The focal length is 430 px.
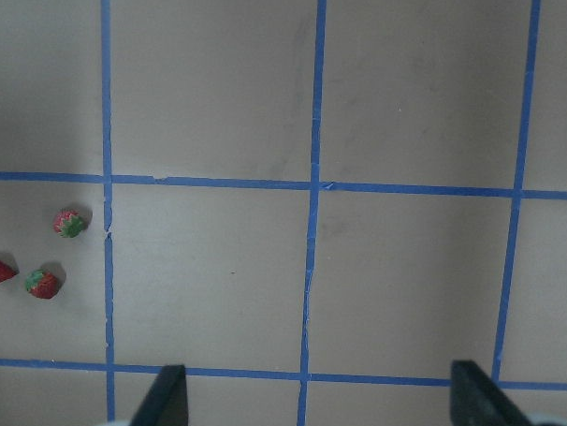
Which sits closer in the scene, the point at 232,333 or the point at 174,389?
the point at 174,389

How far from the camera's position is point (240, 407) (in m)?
0.548

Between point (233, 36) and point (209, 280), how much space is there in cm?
28.2

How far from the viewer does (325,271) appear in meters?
0.521

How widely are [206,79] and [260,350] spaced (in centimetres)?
33.0

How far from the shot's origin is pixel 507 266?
20.34 inches

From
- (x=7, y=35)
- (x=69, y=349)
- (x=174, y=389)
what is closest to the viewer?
(x=174, y=389)

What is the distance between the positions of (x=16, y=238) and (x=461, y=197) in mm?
531

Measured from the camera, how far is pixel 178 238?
517 millimetres

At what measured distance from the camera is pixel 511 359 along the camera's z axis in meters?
0.533

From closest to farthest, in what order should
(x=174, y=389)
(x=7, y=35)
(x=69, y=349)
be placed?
(x=174, y=389) < (x=7, y=35) < (x=69, y=349)

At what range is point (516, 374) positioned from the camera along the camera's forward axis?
0.536 meters

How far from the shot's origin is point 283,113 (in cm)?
49.6

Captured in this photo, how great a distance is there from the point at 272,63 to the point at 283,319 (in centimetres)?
30.1

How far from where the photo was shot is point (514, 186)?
19.82 inches

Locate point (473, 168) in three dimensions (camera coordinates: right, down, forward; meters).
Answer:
(0.219, -0.052, 0.501)

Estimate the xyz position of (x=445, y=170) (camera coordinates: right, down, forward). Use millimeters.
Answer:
(187, -49, 502)

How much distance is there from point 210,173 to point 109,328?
9.05 inches

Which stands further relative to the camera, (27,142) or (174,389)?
(27,142)

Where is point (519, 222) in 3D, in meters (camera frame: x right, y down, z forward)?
(0.277, 0.011, 0.509)

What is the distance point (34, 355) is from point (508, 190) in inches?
24.03

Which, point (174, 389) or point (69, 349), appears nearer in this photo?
point (174, 389)

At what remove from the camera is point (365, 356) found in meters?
0.535
